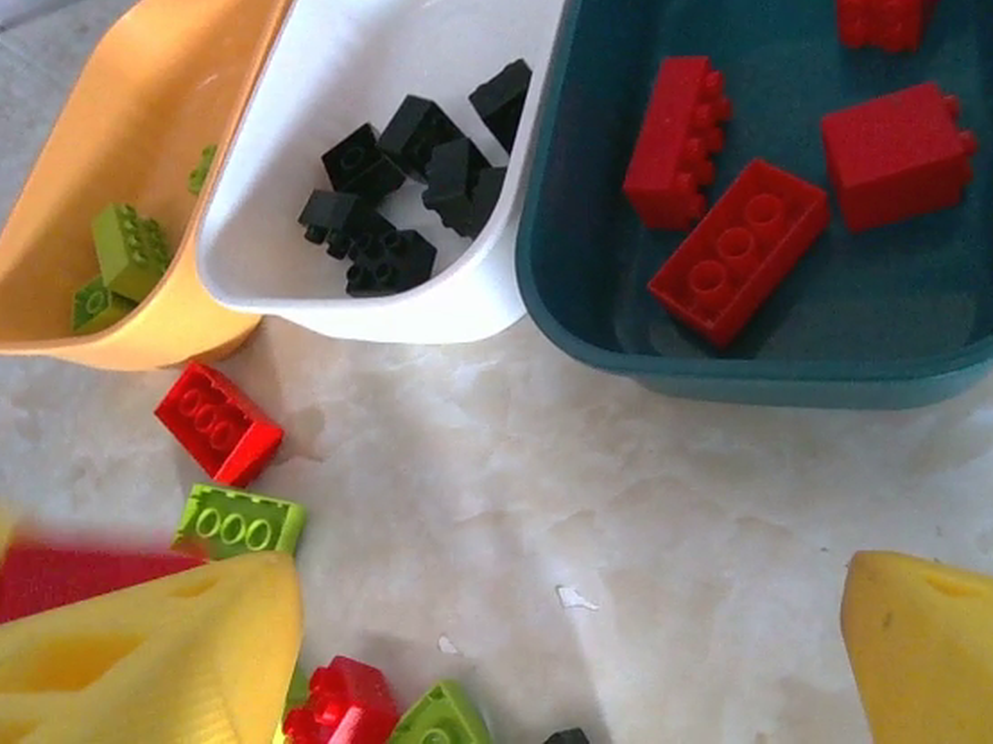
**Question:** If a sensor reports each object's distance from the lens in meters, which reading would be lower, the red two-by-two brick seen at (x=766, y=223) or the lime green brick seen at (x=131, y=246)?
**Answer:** The red two-by-two brick

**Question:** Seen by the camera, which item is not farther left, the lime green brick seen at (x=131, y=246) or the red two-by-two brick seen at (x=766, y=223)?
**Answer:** The red two-by-two brick

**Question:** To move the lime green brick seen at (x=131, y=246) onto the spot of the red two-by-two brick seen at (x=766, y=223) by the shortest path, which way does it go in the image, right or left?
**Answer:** Right

